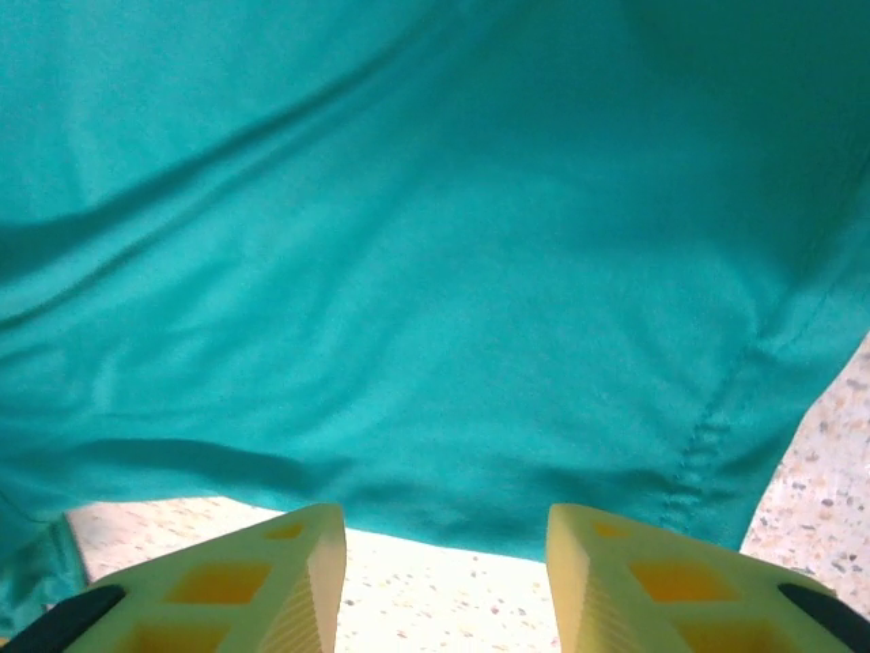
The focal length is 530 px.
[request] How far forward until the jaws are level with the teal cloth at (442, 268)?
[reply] 0.073 meters
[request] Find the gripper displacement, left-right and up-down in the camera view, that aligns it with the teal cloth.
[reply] 0.000 meters to the left, then 0.022 meters up
